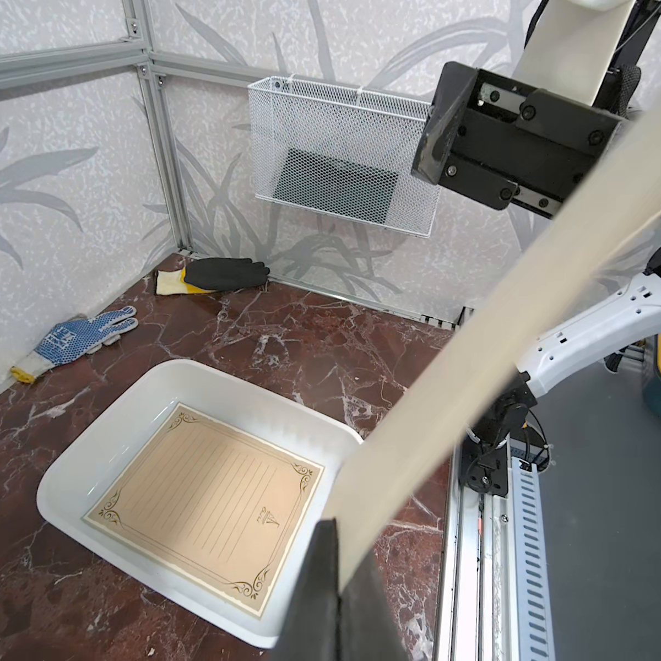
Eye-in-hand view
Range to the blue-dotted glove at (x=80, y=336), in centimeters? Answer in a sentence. Looking through the camera, the blue-dotted glove at (x=80, y=336) is about 66.6 centimeters away.
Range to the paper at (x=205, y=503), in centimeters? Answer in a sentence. Looking through the camera, the paper at (x=205, y=503) is about 49.2 centimeters away.
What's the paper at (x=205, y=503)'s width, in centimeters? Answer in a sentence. The paper at (x=205, y=503) is roughly 25.0 centimeters across.
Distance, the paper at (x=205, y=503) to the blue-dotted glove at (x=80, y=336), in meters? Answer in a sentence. Measured point to point, the paper at (x=205, y=503) and the blue-dotted glove at (x=80, y=336) are 0.395 meters apart.
